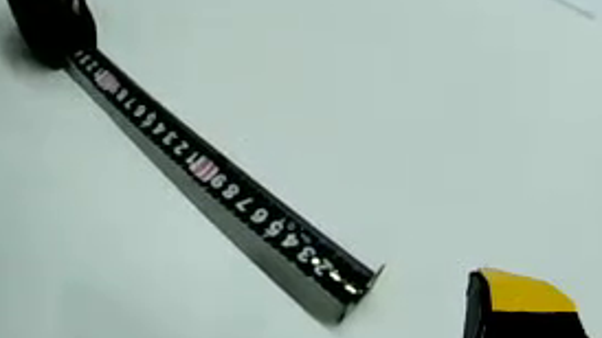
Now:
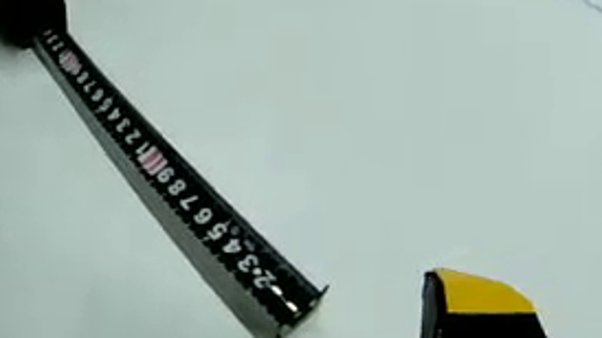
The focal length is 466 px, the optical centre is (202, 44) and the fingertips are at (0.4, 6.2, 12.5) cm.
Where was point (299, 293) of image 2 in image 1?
[356, 277]
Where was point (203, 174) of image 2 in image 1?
[254, 178]
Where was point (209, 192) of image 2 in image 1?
[263, 193]
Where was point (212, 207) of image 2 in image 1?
[266, 207]
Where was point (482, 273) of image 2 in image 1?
[524, 273]
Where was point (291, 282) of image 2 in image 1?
[347, 267]
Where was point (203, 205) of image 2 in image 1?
[258, 205]
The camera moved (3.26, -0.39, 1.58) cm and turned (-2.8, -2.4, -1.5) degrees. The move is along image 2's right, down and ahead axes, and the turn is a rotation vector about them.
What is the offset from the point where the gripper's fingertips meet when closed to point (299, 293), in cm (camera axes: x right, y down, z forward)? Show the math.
Same point in image 1: (356, 277)
Lens distortion: too large to triangulate
Depth ~ 15.8 cm
Right of the camera ~ 3.7 cm
Down from the camera ~ 9.6 cm
Offset = (right, down, depth) - fingertips = (3.7, 9.6, 15.8) - (0.4, 6.2, 12.5) = (3.3, 3.4, 3.3) cm
Would the fingertips close on that exact spot? no
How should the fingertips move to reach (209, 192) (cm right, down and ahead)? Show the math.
Same point in image 1: (263, 193)
Lens distortion: small
Corrected for the turn = (263, 193) rotated by (2.8, 2.4, 1.5) degrees = (278, 171)
Parallax in x = 278 - 209 = 69 px
Pixels from centre = 278 - 202 = 76 px
Depth = (focal length * move right - pixels from centre * move ahead) / parallax = (466 * 3.26 - 76 * 1.58) / 69 = (1519.16 - 120.08) / 69 = 1399.08 / 69 = 20.3 cm
Right of the camera ~ 0.3 cm
Down from the camera ~ 6.7 cm
Offset = (right, down, depth) - fingertips = (0.3, 6.7, 20.3) - (0.4, 6.2, 12.5) = (-0.1, 0.5, 7.8) cm
Would the fingertips close on that exact spot? no
